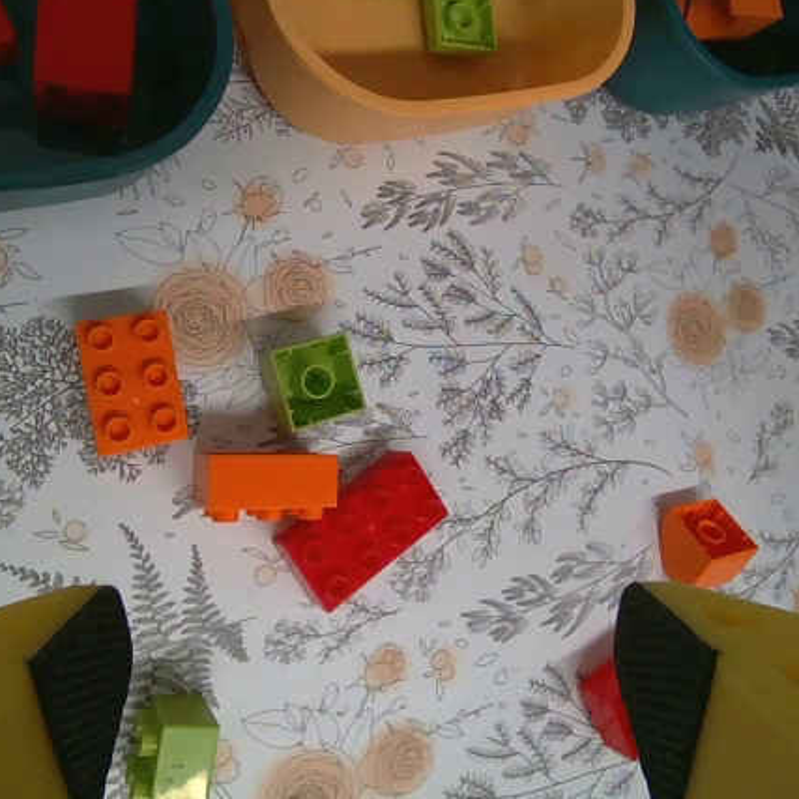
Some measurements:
Which horizontal direction does the square orange brick located at 133,382 take toward the flat orange brick located at 270,485 in this image, right or left?
right
which direction does the light green brick located at 169,745 need to be dragged to reach the red brick located at 358,530, right or left?
right
Right or left — which way should the gripper go to back away from the green cube located at 317,382?
right
To get the light green brick located at 169,745 onto the red brick located at 358,530, is the required image direction down or up?
up
For moving the flat orange brick located at 270,485 to the light green brick located at 169,745, state the direction in the image: up or down.
down
